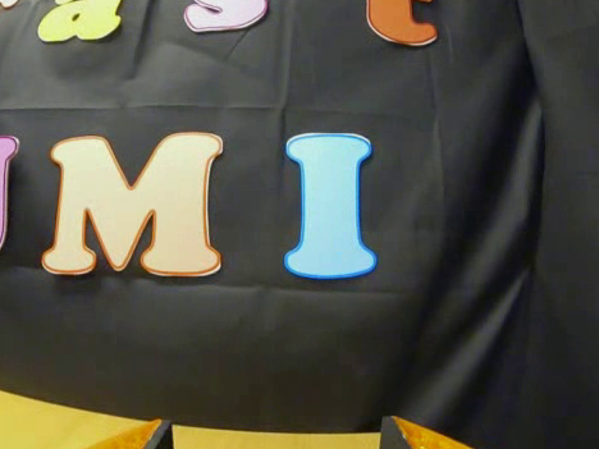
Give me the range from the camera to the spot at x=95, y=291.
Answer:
744 millimetres
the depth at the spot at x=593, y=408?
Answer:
543 millimetres
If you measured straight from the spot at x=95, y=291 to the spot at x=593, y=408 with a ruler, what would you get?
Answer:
1004 millimetres
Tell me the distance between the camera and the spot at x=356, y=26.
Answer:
840 millimetres
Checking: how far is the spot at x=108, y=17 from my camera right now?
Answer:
818 millimetres
